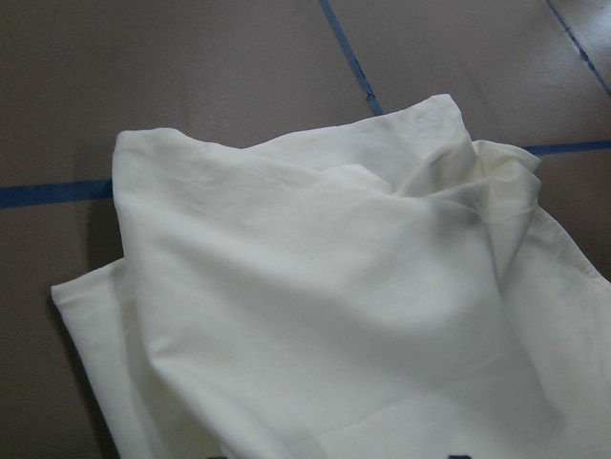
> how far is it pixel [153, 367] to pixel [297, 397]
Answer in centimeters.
6.4 centimeters
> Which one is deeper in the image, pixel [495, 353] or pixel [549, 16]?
pixel [549, 16]
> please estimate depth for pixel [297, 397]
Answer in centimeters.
19.9 centimeters
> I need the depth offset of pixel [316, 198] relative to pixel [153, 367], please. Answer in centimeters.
6.6 centimeters
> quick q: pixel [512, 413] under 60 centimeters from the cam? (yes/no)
yes
